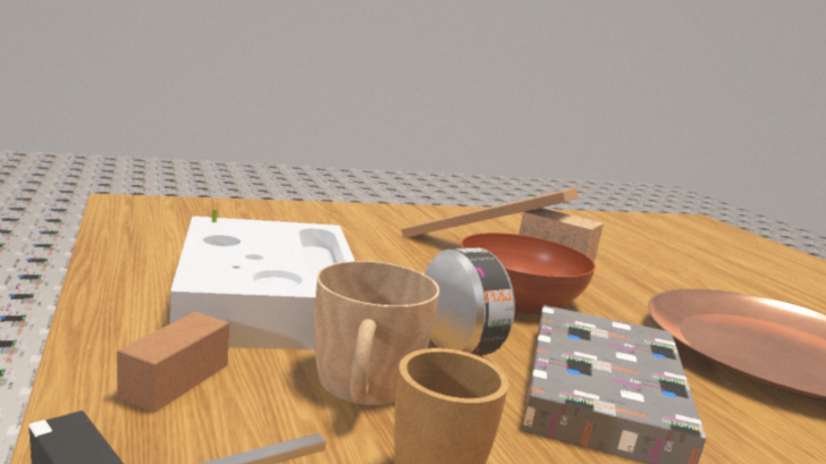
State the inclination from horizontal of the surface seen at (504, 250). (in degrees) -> about 71 deg
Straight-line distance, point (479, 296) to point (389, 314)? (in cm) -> about 9.5 cm
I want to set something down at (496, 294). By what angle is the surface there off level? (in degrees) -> about 58 deg
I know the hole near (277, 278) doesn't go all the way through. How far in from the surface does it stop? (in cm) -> about 0.7 cm
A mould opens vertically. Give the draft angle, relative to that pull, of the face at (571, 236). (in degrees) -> about 0 deg
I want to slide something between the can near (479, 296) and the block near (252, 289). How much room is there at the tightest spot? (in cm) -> about 4.8 cm
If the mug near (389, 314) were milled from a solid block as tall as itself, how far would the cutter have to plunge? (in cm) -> about 7.0 cm
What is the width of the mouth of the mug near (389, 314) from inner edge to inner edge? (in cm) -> about 8.1 cm
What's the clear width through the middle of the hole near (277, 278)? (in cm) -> about 3.9 cm
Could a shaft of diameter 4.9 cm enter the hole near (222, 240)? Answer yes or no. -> no
